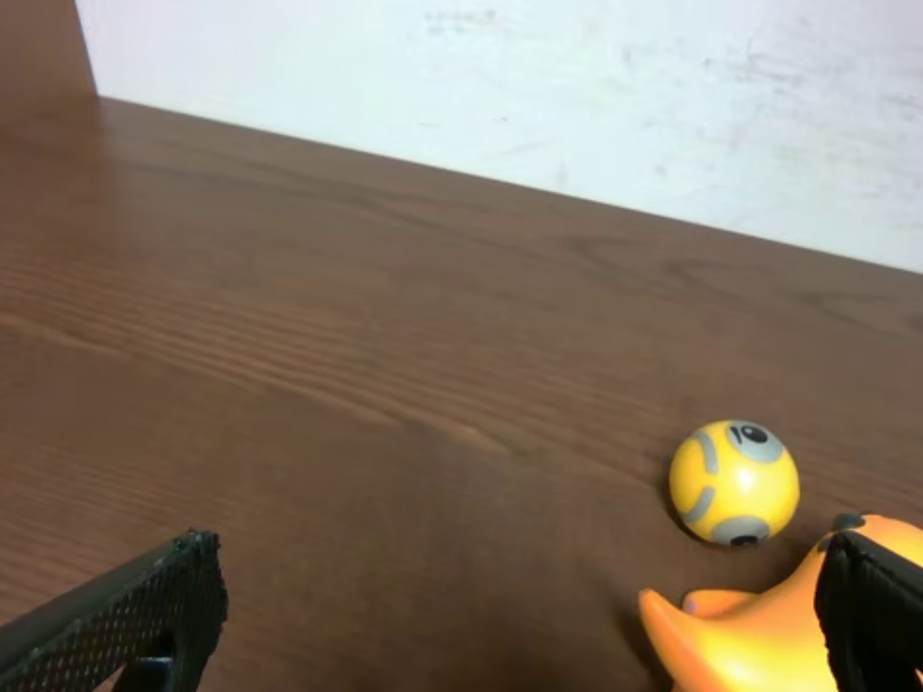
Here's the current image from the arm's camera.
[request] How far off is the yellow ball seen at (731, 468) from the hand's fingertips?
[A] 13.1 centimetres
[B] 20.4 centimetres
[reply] B
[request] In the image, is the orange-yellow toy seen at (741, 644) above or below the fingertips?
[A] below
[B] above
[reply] A
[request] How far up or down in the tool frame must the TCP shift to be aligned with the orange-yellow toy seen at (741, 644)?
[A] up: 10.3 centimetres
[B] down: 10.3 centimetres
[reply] B
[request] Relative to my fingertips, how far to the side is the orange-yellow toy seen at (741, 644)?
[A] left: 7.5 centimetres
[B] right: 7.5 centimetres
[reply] B
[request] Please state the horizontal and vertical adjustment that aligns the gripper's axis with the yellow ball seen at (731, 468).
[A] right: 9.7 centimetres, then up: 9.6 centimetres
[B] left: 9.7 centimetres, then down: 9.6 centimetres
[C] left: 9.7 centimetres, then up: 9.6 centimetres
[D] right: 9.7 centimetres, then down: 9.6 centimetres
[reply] D
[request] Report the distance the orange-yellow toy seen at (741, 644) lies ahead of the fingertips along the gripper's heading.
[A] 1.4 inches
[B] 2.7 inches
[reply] B
